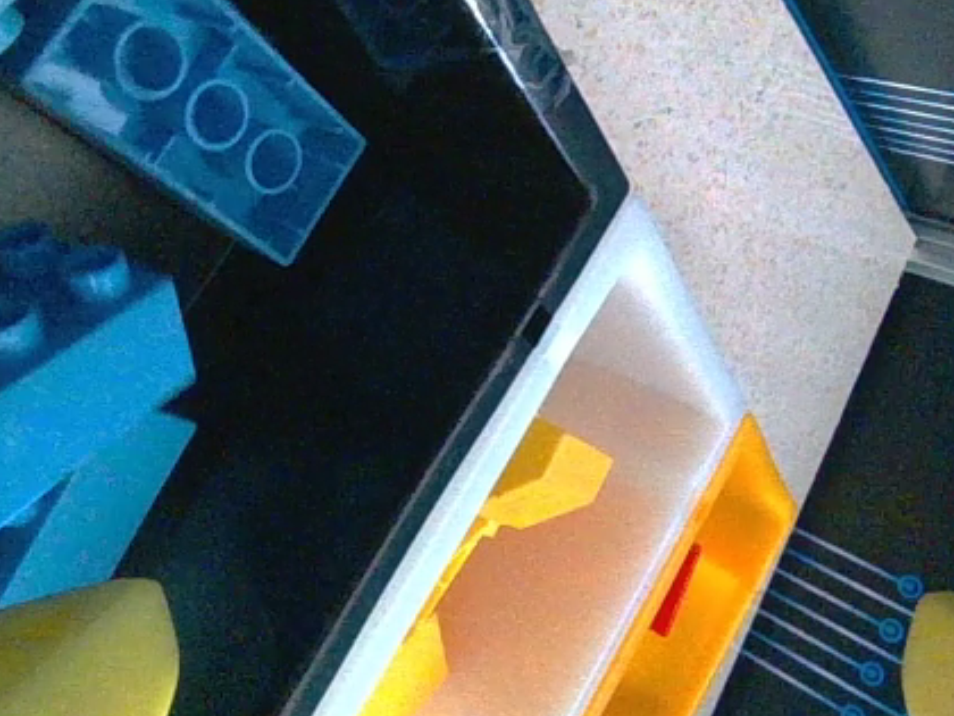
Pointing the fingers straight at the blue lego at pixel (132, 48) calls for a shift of 66 millimetres to the left and 46 millimetres up.
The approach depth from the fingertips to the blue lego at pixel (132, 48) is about 76 millimetres.
